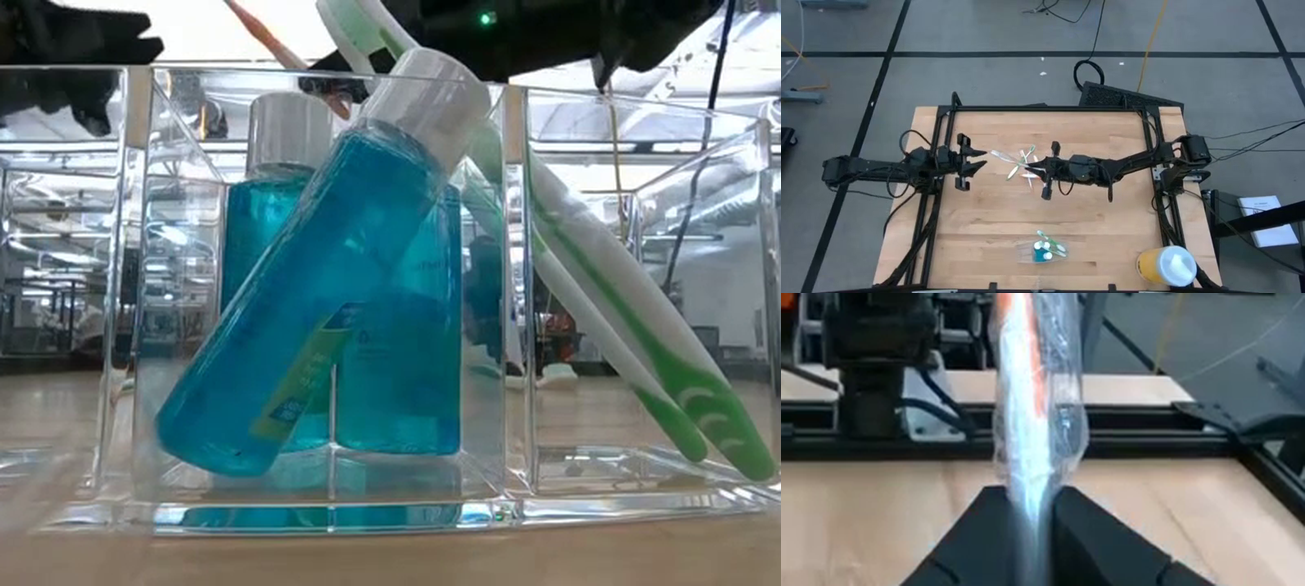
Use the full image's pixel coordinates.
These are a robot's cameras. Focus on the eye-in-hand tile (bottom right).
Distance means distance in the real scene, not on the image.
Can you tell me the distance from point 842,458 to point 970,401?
0.512ft

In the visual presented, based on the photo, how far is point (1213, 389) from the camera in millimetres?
2911

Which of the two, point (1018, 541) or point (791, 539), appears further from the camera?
point (791, 539)

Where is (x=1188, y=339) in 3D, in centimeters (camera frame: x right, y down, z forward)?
(83.1, -59.0, 352.5)

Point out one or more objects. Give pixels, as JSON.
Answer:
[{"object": "see-through wrapper", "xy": [1034, 297]}]

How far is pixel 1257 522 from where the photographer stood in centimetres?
52.9

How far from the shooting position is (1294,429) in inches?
24.61

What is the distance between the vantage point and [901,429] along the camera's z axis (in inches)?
19.86

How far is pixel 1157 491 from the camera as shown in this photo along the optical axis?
541mm

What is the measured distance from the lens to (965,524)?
0.282 feet

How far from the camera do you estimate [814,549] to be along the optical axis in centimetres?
39.7

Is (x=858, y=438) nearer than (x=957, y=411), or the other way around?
(x=858, y=438)

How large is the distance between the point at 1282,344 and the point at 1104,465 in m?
3.341

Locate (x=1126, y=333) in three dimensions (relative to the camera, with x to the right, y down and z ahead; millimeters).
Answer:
(463, -606, 3400)

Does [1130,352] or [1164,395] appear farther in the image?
[1130,352]

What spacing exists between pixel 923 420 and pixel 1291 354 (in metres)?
3.318

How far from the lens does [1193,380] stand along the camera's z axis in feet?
9.783
